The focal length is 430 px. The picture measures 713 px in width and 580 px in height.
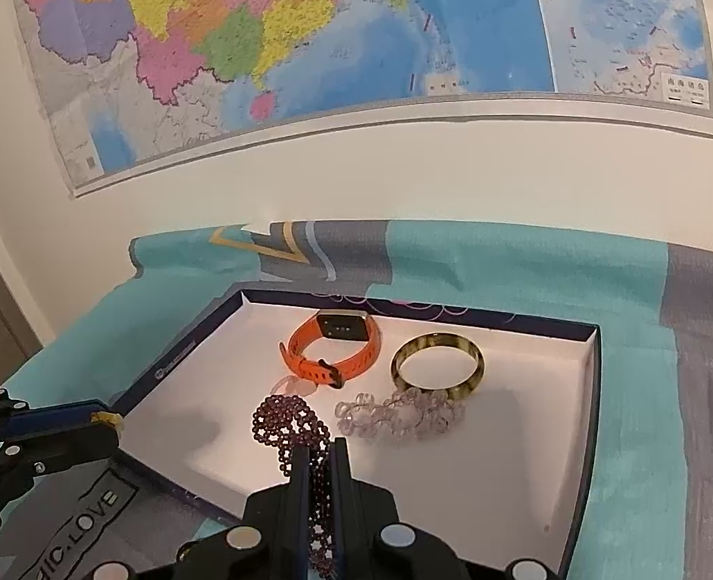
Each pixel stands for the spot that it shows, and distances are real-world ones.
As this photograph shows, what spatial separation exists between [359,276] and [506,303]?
0.156 m

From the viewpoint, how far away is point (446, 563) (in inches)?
2.53

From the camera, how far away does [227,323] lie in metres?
0.364

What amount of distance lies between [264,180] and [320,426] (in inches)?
14.94

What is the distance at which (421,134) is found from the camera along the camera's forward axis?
0.352 meters

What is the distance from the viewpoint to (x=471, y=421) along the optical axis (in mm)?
234

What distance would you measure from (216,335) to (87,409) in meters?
0.182

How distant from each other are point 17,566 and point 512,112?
0.502 m

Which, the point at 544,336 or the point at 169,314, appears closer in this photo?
the point at 544,336

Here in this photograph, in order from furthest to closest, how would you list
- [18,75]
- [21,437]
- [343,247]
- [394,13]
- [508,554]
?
[18,75] → [343,247] → [394,13] → [508,554] → [21,437]

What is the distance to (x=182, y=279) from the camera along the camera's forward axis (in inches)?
21.07

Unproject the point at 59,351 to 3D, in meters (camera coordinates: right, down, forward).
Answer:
(-0.365, 0.065, 0.428)

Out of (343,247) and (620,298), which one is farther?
(343,247)

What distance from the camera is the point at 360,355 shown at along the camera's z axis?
0.282m

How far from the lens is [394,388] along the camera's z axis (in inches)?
10.65

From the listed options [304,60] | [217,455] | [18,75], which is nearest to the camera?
[217,455]

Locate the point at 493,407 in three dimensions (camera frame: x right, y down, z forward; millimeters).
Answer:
(84, 68, 239)

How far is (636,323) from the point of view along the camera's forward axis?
26.3 cm

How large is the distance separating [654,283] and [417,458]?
0.245m

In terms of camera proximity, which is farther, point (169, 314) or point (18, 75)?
point (18, 75)

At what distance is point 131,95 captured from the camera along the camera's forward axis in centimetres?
47.4

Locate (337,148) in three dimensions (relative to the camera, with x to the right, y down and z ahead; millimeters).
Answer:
(-16, -138, 397)

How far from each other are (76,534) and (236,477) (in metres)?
0.124
